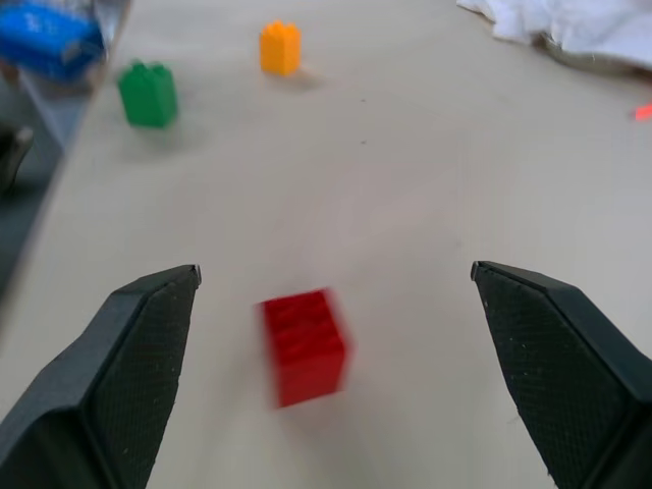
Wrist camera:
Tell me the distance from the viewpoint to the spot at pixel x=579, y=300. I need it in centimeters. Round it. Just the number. 7
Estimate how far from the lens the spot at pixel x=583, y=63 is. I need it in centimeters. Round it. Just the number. 49
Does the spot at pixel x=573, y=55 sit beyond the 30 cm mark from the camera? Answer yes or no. yes
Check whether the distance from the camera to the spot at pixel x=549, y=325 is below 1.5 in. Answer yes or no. no
